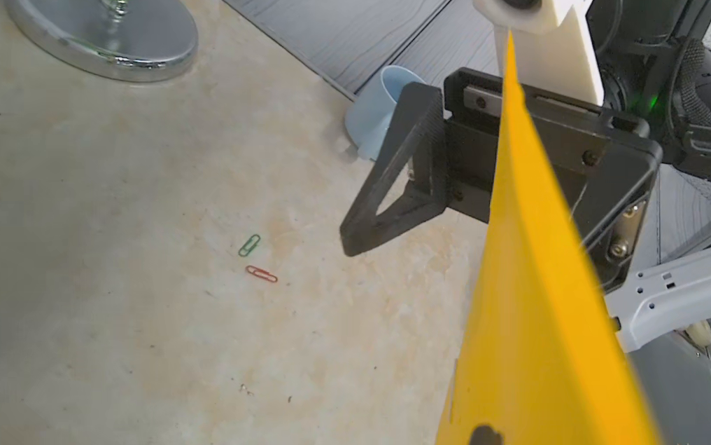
1. Tell me the distance from the viewpoint to the spot at pixel (271,233). In m, please.
0.496 metres.
2. Tell me the distance from the viewpoint to the spot at pixel (701,29). In m, please.
0.202 metres.
3. Tell me the distance from the viewpoint to the spot at pixel (329,443). In m, please.
0.417 metres.
